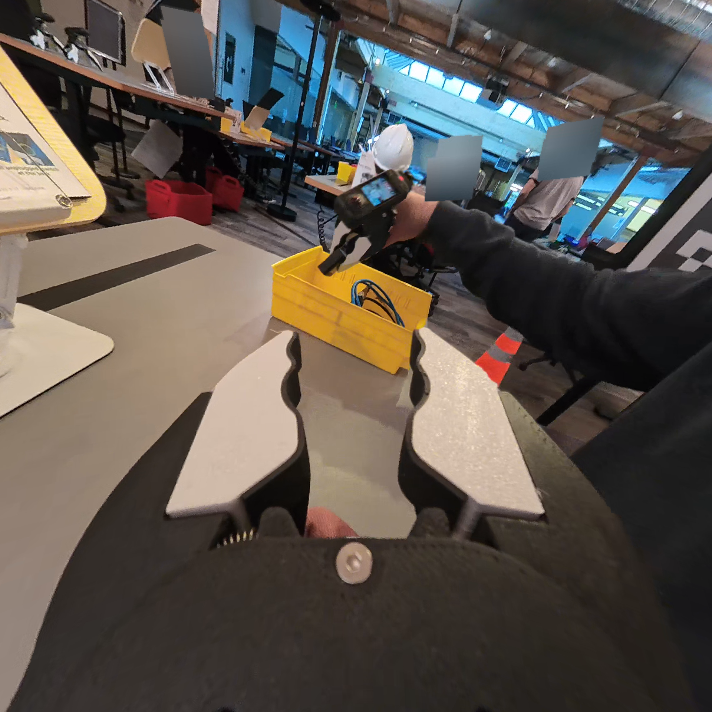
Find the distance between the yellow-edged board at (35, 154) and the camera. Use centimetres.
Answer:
30cm
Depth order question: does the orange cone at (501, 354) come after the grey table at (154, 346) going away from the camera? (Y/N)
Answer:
Y
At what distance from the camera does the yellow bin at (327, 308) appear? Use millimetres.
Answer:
521mm
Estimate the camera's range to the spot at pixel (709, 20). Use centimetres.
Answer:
239cm
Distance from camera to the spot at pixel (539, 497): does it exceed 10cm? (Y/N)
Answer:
N
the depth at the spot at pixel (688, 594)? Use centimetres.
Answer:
19cm
